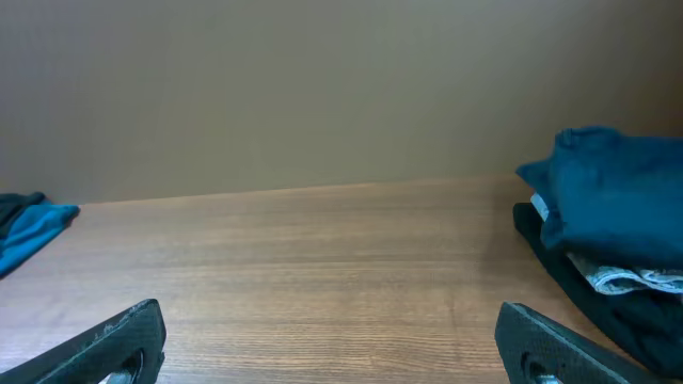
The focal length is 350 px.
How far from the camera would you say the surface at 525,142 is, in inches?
The z-distance from the camera to the surface at 525,142 is 22.5 in.

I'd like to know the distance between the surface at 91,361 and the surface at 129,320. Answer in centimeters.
The distance from the surface at 91,361 to the surface at 129,320 is 1.3 cm.

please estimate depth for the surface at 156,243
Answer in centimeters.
From the lens, the surface at 156,243 is about 53.1 cm away.

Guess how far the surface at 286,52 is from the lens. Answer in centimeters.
The surface at 286,52 sits 53.8 cm from the camera.

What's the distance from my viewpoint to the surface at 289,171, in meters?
The range from the camera to the surface at 289,171 is 0.638 m.

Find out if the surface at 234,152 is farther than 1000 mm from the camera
Nope

